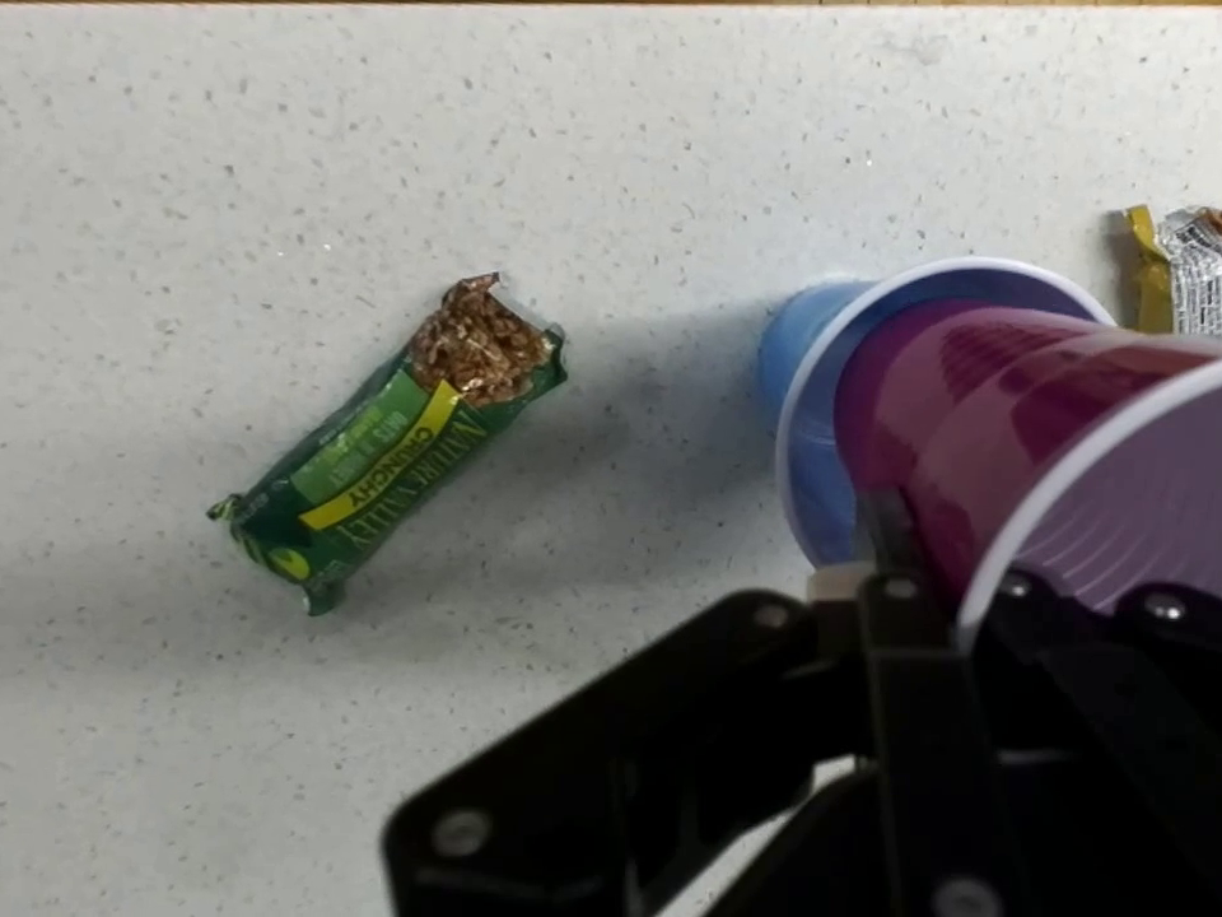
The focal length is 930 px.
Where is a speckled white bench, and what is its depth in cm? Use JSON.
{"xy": [141, 752], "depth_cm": 33.7}
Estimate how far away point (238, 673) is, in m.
0.33
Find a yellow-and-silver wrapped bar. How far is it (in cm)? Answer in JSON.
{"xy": [1218, 274], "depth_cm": 32.1}
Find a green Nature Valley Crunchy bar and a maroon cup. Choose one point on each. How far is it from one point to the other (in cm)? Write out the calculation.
Green Nature Valley Crunchy bar: at (377, 465), depth ≈ 29.6 cm
Maroon cup: at (993, 409), depth ≈ 14.7 cm
Gap across the image ≈ 15.4 cm
Depth gap = 29.6 - 14.7 = 14.9 cm
Straight-line distance = sqrt(gap across the image^2 + depth gap^2) = sqrt(15.4^2 + 14.9^2) = 21.4 cm
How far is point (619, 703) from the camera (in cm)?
10.5
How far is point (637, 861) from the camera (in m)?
0.10
